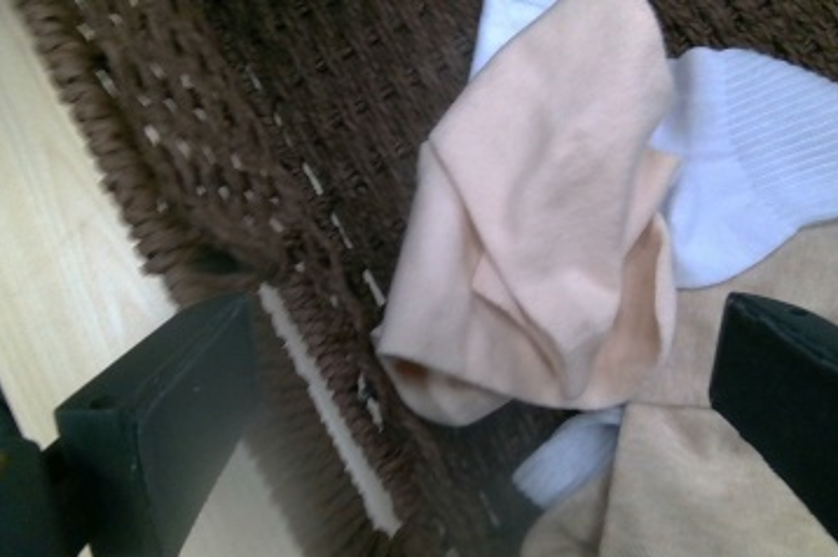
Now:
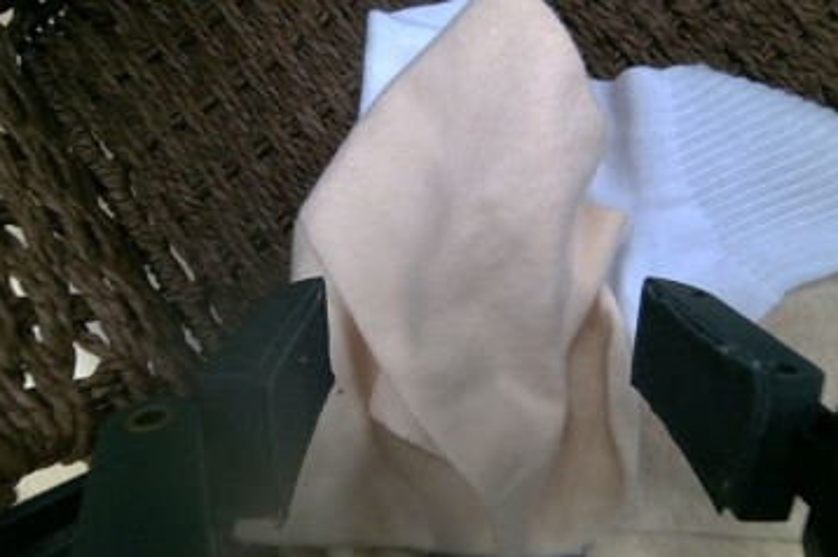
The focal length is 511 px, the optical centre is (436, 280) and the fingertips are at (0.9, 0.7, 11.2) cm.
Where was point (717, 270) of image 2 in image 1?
[747, 209]
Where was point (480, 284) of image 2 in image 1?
[566, 195]
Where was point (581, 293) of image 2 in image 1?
[640, 212]
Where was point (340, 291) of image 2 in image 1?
[460, 192]
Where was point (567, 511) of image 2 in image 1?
[613, 377]
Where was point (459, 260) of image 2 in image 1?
[554, 175]
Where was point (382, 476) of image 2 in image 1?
[477, 333]
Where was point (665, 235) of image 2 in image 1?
[709, 181]
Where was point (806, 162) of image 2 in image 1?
[827, 129]
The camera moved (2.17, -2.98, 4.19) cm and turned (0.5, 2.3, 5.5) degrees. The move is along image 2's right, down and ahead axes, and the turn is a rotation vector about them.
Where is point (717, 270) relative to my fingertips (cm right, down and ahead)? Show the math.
Same point in image 1: (747, 209)
Lens distortion: small
With the camera's turn undone = (747, 209) rotated by (-0.5, -2.3, -5.5) degrees = (711, 187)
Disparity in y = 187 - 270 = -83 px
Pixels from centre = 187 - 280 = -93 px
Depth = (focal length * move down - pixels from centre * move ahead) / disparity = (511 * (-2.98) - (-93) * 4.19) / (-83) = (-1522.78 - (-389.67)) / (-83) = -1133.11 / (-83) = 13.7 cm
Right of the camera = (x - centre x) * depth / focal length = (717 - 436) * 13.7 / 511 = 7.5 cm
Down from the camera = (y - centre y) * depth / focal length = (270 - 280) * 13.7 / 511 = -0.3 cm
From the fingertips = (right, down, depth) - fingertips = (7.5, -0.3, 13.7) - (0.9, 0.7, 11.2) = (6.6, -1.0, 2.5) cm
Between the fingers? no
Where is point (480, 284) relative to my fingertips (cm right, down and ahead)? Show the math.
Same point in image 1: (566, 195)
Lens distortion: small
With the camera's turn undone = (566, 195) rotated by (-0.5, -2.3, -5.5) degrees = (536, 189)
Disparity in y = 189 - 284 = -95 px
Pixels from centre = 189 - 280 = -91 px
Depth = (focal length * move down - pixels from centre * move ahead) / disparity = (511 * (-2.98) - (-91) * 4.19) / (-95) = (-1522.78 - (-381.29)) / (-95) = -1141.49 / (-95) = 12.0 cm
Right of the camera = (x - centre x) * depth / focal length = (480 - 436) * 12.0 / 511 = 1.0 cm
Down from the camera = (y - centre y) * depth / focal length = (284 - 280) * 12.0 / 511 = 0.1 cm
From the fingertips = (right, down, depth) - fingertips = (1.0, 0.1, 12.0) - (0.9, 0.7, 11.2) = (0.1, -0.6, 0.8) cm
Between the fingers? maybe
